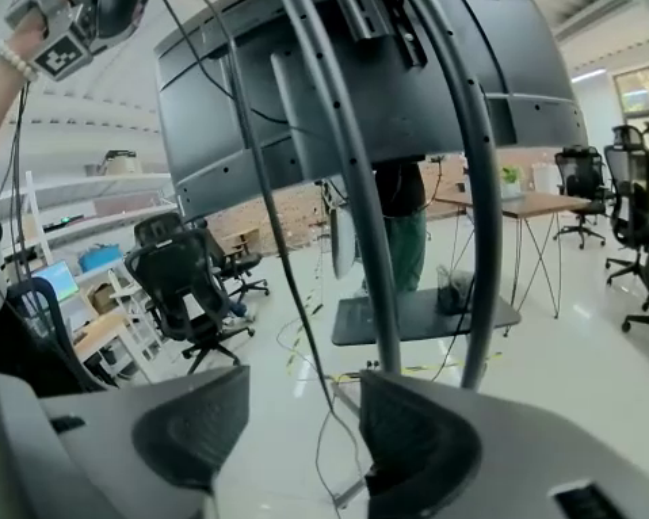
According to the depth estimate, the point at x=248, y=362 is 1.38 m from the camera.
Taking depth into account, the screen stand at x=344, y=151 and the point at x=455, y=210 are 4.19 m apart.
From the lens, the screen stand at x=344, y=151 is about 0.29 m away.
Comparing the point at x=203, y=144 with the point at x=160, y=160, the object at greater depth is the point at x=160, y=160.
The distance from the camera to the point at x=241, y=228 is 4.05 m.
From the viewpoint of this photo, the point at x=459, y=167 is 3.15 m away.
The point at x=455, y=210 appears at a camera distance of 3.58 m.
